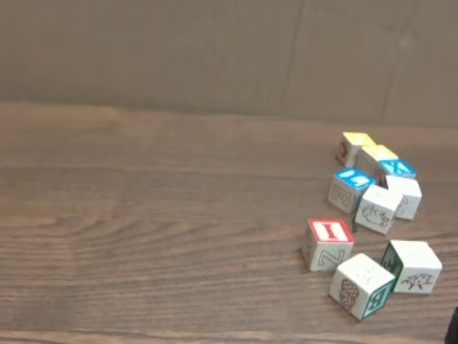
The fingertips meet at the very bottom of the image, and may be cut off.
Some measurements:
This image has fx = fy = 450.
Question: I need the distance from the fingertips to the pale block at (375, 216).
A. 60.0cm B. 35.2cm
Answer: B

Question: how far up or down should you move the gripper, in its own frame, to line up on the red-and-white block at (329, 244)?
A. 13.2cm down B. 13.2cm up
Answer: A

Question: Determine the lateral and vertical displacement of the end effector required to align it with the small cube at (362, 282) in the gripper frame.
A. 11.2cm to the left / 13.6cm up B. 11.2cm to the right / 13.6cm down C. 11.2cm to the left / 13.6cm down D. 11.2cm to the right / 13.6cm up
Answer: B

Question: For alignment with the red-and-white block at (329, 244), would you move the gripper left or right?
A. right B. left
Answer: A

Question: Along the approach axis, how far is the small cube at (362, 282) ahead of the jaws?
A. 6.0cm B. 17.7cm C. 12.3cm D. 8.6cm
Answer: B

